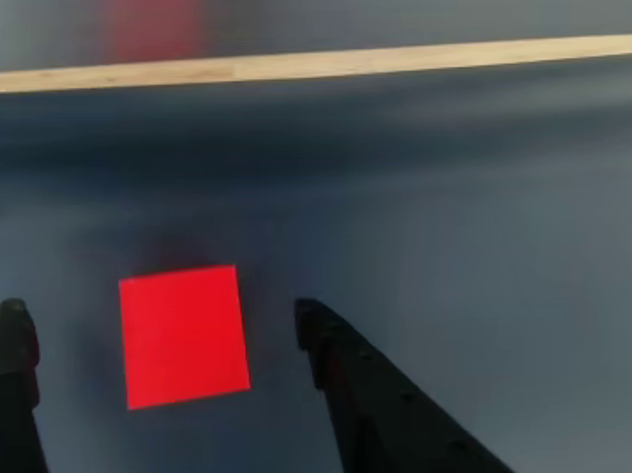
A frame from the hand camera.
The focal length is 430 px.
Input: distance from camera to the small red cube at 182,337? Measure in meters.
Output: Along the camera's viewing axis, the small red cube at 182,337 is 0.107 m out.
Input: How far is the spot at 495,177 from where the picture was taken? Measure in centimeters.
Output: Measured from the camera, the spot at 495,177 is 17.9 cm away.
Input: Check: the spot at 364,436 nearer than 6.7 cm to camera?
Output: No
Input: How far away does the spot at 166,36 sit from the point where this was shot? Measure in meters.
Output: Seen from the camera, the spot at 166,36 lies at a depth of 0.074 m.
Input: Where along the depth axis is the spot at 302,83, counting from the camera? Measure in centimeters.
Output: The range from the camera to the spot at 302,83 is 16.1 cm.
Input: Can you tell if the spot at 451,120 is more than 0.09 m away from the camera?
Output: Yes
